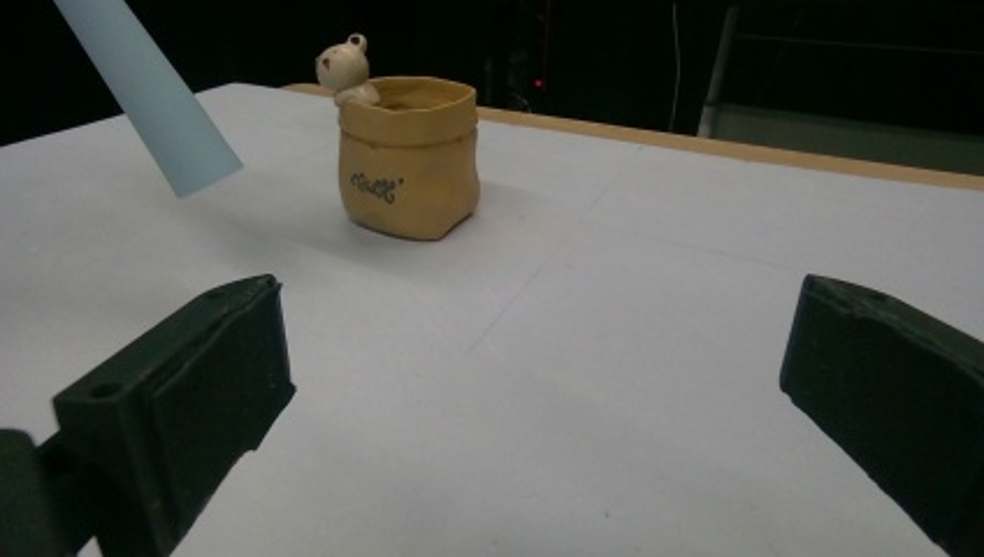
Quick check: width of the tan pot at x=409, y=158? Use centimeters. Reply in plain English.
The width across the tan pot at x=409, y=158 works out to 8 cm.
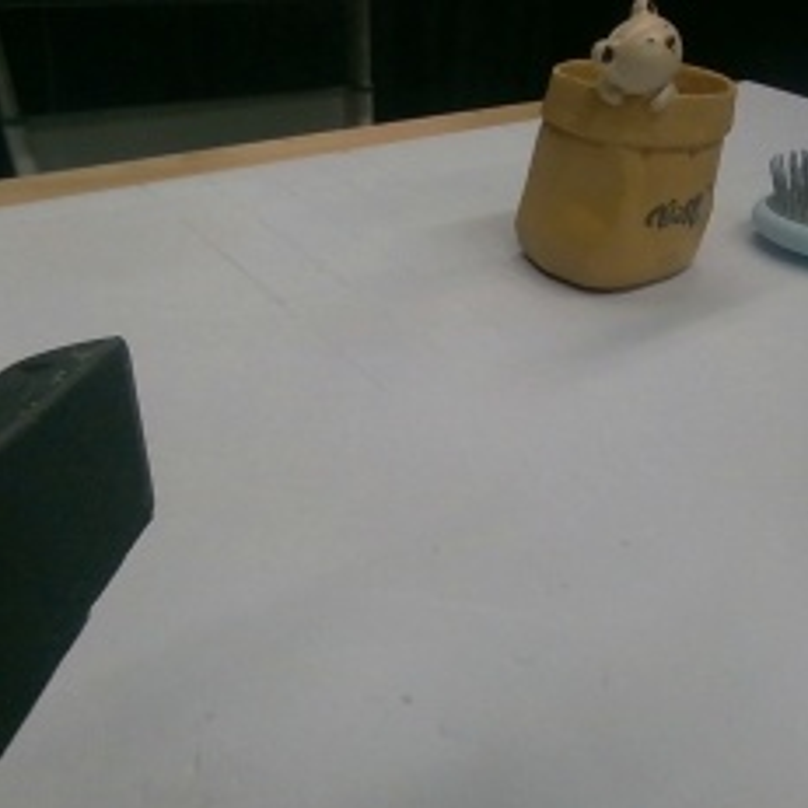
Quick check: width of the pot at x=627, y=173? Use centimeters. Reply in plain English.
The width across the pot at x=627, y=173 works out to 8 cm.
